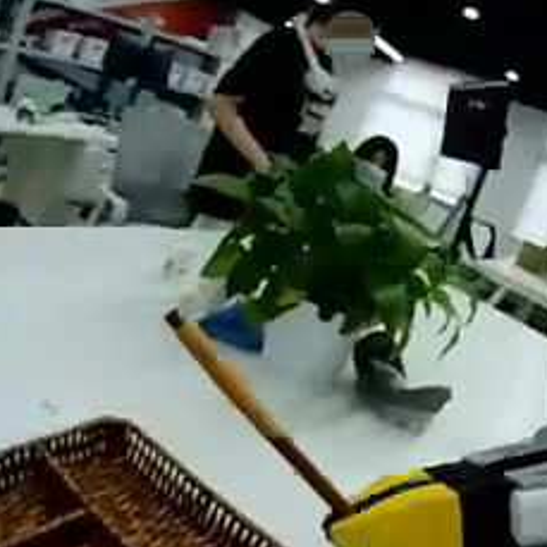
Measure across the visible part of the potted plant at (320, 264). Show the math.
Real size ≈ 27.4 cm
Edges: (225, 291), (430, 234)
Apparent size = √((430 − 225)² + (291 − 234)²) = 213 px
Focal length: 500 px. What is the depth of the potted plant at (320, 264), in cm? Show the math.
Distance from the camera = focal length × real size / apparent size = 500 × 27.4 / 213 = 64.3 cm
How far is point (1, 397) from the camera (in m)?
0.458
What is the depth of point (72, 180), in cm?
252.7
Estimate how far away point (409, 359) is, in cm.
101.1
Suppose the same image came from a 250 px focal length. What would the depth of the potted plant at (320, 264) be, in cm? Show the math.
Distance from the camera = focal length × real size / apparent size = 250 × 27.4 / 213 = 32.2 cm
